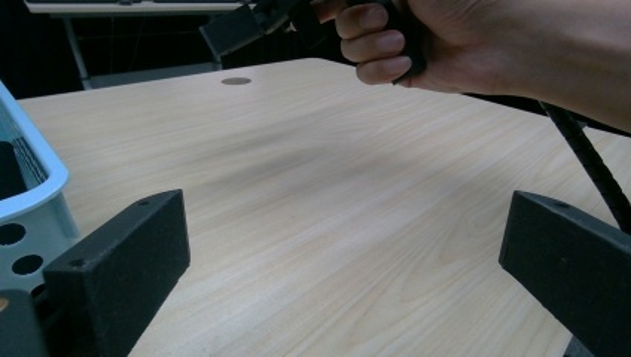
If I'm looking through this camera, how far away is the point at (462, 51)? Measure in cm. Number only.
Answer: 18.2
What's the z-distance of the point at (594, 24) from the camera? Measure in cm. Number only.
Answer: 15.2
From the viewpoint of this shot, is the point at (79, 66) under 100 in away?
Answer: yes
